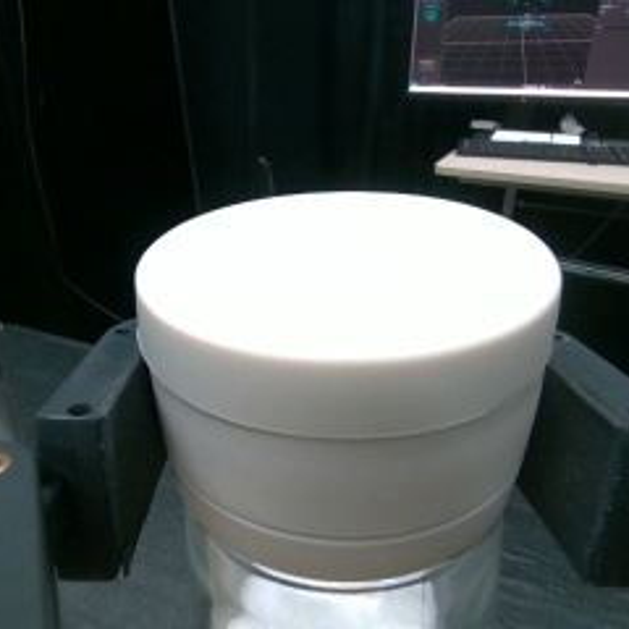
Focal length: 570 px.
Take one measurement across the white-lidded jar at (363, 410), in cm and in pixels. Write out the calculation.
Physical span: about 5.0 cm
Opposite edges: (161, 410), (535, 410)
Span in the image = 535 - 161 = 374 px
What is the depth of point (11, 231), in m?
1.297
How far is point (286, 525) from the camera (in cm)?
7.2
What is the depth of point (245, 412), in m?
0.066
